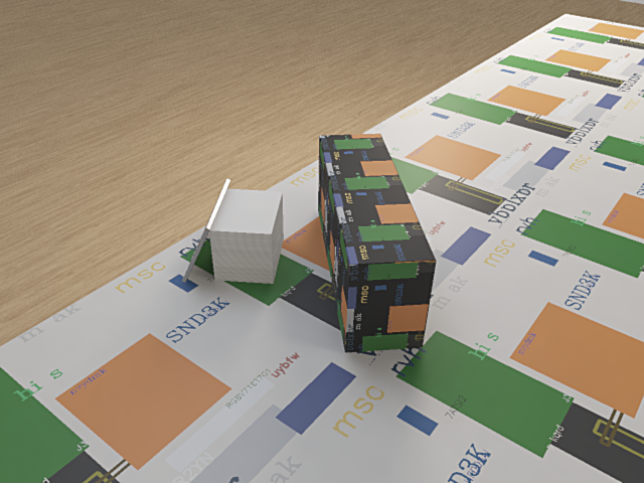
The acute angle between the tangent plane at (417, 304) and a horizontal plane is 90 deg.
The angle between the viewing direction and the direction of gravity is 55 deg.
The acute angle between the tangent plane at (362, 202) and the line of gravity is 90 deg.
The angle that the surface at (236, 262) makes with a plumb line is 0 deg.
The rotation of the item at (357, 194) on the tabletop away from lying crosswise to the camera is 84 deg.
